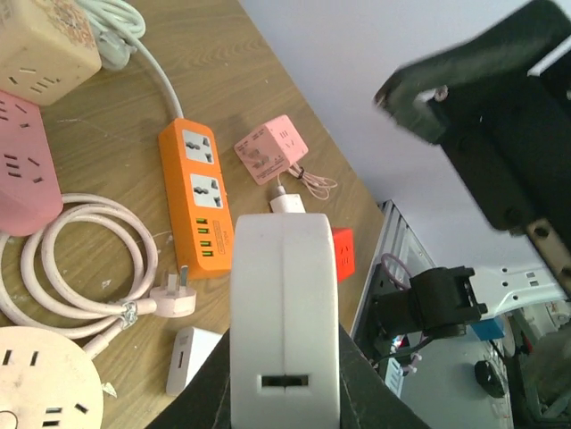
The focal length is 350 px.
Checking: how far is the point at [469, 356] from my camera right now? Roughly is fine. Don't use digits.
Thirty-one inches.

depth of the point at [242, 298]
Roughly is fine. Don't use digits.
Three inches.

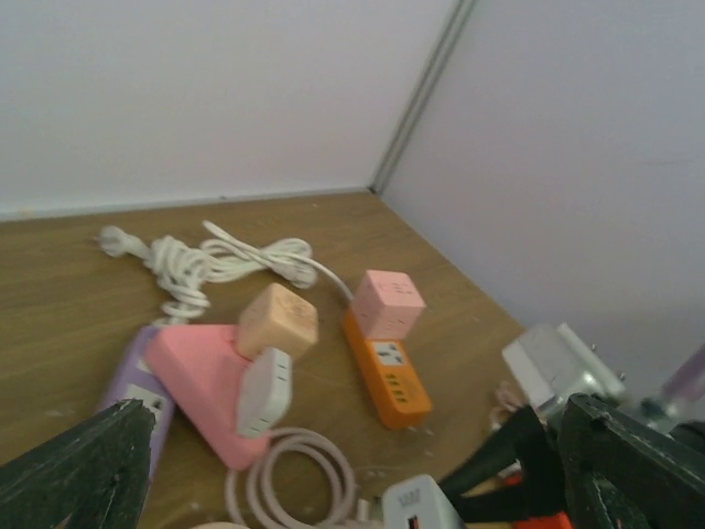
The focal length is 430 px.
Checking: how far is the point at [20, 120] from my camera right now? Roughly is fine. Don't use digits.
Eighteen inches.

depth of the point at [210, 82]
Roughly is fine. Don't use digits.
Twenty-two inches.

